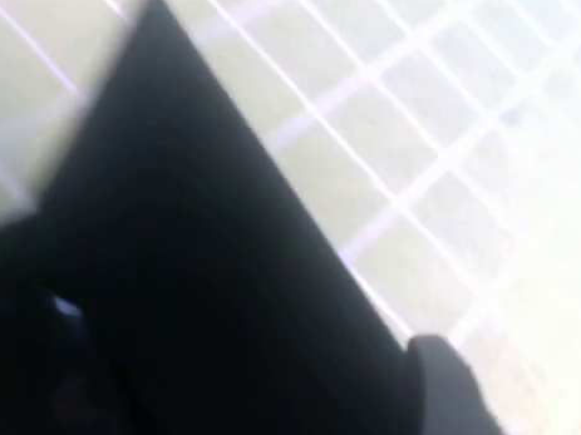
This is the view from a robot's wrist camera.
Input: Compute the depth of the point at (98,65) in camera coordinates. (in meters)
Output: 0.271 m
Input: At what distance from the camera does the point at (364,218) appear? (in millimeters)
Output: 288 mm
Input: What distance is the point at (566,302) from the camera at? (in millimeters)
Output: 312 mm
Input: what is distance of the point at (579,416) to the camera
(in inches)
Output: 11.2 in
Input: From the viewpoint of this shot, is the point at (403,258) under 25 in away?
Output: yes
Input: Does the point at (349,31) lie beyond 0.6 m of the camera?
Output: no
